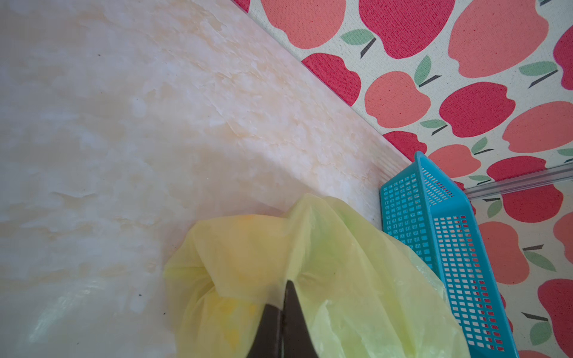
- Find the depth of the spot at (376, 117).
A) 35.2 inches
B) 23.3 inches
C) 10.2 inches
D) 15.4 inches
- B)
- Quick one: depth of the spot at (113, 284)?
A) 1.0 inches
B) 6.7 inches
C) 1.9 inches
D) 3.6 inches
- B)
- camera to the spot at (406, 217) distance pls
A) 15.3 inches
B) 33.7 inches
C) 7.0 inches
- A)
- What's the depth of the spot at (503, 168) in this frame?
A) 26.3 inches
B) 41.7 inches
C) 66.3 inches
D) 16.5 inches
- A)
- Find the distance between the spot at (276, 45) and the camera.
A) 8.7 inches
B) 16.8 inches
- B)
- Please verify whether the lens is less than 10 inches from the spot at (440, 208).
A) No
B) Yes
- A)
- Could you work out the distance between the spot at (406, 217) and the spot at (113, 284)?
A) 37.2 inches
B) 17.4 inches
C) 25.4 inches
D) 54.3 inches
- B)
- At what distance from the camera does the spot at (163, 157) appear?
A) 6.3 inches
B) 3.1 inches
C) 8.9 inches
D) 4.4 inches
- C)
